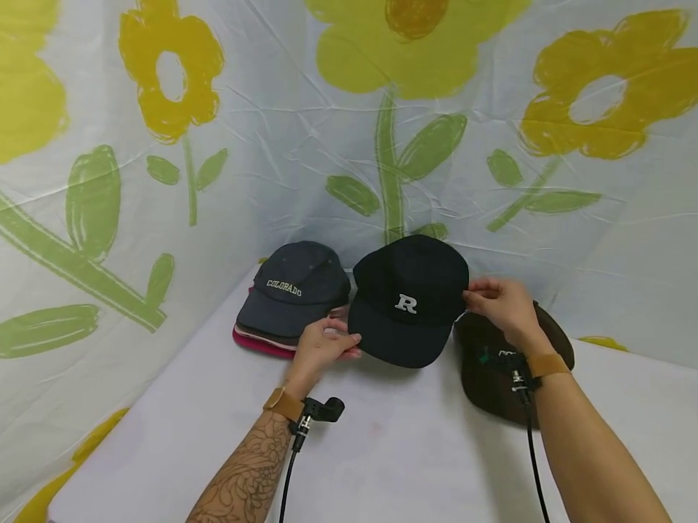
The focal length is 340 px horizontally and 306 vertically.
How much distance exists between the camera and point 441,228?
2.108ft

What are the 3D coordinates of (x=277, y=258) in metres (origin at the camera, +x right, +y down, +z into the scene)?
(-0.147, -0.007, 0.689)

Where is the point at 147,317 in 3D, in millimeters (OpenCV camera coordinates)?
(-321, 99, 519)

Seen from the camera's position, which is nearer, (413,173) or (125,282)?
(125,282)

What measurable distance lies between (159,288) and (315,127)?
387mm

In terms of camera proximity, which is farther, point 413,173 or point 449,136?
point 413,173

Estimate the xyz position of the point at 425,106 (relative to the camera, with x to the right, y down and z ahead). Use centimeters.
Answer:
(11.1, -25.3, 51.1)

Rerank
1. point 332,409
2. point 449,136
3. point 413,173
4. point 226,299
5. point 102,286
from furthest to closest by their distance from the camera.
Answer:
point 226,299 → point 413,173 → point 449,136 → point 332,409 → point 102,286

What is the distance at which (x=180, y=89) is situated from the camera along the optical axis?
446 mm

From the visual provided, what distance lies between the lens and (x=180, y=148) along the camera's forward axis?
1.572 feet

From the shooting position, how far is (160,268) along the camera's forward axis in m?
0.51

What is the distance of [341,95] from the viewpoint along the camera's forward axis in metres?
0.51

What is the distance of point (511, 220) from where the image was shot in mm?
595

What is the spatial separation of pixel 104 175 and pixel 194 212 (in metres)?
0.19

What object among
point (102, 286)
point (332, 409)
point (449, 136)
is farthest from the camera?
point (449, 136)

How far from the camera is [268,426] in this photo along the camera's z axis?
16.24 inches

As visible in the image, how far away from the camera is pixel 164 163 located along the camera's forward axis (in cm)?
46.0

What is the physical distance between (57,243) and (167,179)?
0.18 meters

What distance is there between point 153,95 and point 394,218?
0.44 m

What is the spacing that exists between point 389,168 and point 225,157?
11.33 inches

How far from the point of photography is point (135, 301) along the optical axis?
1.590 feet

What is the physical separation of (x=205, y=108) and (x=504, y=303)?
55.0 cm

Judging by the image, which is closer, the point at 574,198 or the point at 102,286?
the point at 102,286
